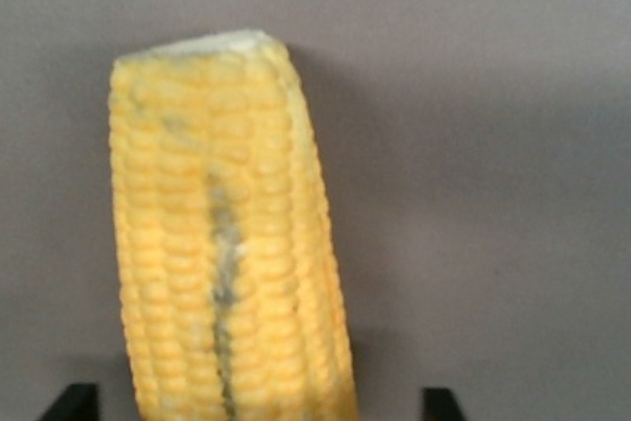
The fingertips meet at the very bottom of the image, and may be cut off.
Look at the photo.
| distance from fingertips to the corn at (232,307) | 2.5 inches. |
